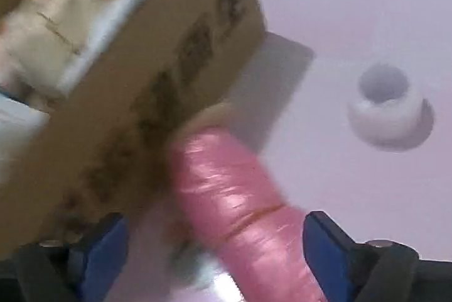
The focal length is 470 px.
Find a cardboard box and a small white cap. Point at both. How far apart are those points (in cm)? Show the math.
Cardboard box: pixel (157, 82), depth ~ 23.5 cm
Small white cap: pixel (387, 107), depth ~ 24.8 cm
Offset across the image ~ 12.4 cm
Depth offset = 24.8 - 23.5 = 1.3 cm
Total distance = sqrt(offset across the image**2 + depth offset**2) = sqrt(12.4**2 + 1.3**2) = 12.5 cm
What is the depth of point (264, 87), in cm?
30.5
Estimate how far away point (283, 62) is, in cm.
31.4
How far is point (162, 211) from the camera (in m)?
0.270
